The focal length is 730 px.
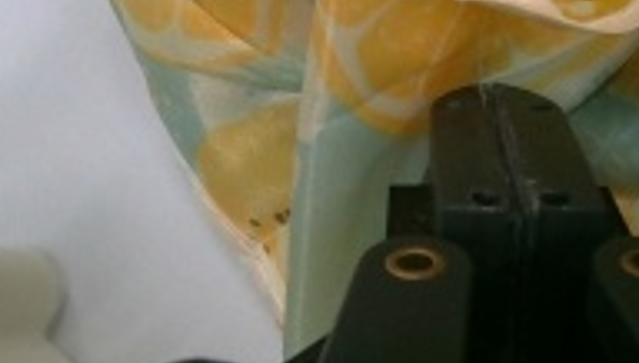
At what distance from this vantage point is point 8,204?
0.13 m

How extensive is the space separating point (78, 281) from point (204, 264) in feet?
0.07

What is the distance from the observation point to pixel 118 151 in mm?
130

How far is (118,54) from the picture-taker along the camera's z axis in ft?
0.43

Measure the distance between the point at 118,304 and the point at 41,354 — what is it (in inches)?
0.52

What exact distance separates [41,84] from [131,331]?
47 mm

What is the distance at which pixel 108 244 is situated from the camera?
0.13 m

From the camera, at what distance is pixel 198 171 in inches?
4.14

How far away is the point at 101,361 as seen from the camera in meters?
0.13

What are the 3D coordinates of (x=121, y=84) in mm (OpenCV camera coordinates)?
(-34, -17, 131)

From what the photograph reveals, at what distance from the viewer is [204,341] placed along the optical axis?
123 millimetres

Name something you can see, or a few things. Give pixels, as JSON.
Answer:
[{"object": "fabric", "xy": [411, 24]}]

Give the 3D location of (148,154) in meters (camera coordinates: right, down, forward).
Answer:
(-0.029, -0.005, 0.129)

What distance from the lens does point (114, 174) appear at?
0.425 ft
